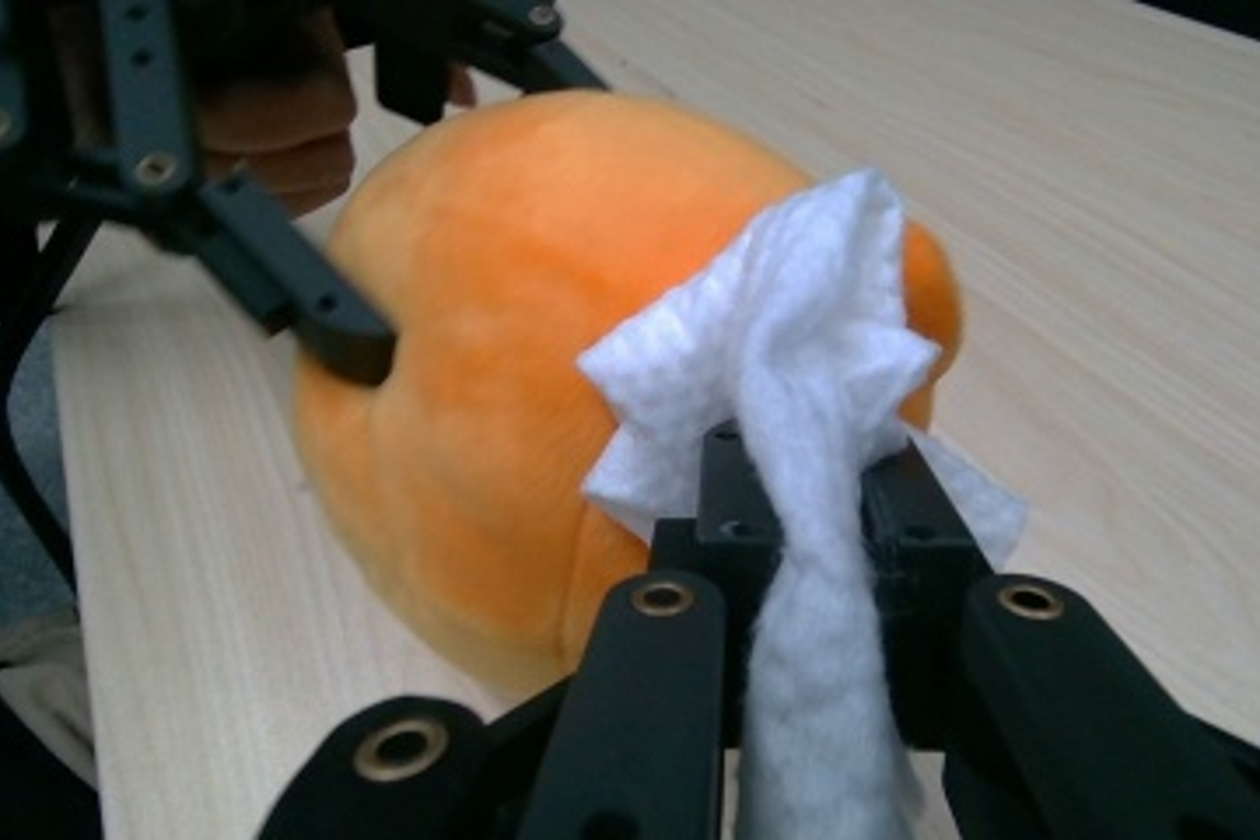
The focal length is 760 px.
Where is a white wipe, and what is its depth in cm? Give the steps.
Pixel: (796, 397)
Edge pixels: (710, 265), (902, 747)
Size in the image = √((902 - 710)² + (747 - 265)²) = 519 px
Physical size ≈ 6.0 cm
Depth = focal length × physical size / size in the image = 760 × 6.0 / 519 = 8.8 cm
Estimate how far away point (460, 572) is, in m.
0.124
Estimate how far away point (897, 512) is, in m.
0.081
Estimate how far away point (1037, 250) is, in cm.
29.9
